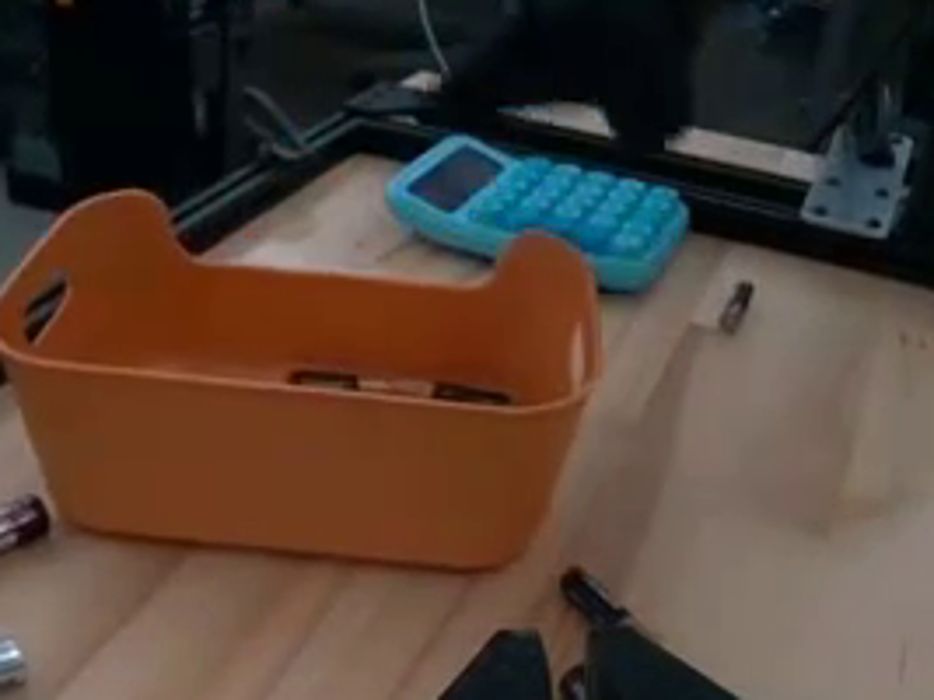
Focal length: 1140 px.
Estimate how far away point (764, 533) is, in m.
0.441
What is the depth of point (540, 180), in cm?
65.0
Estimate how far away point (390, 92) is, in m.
0.762
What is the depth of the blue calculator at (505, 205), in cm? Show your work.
Actual size ~ 15.8 cm
Endpoints: (398, 178), (676, 249)
Size in pixels = sqrt((676 - 398)**2 + (249 - 178)**2) = 287 px
Depth = focal length * actual size / size in pixels = 1140 * 15.8 / 287 = 62.8 cm
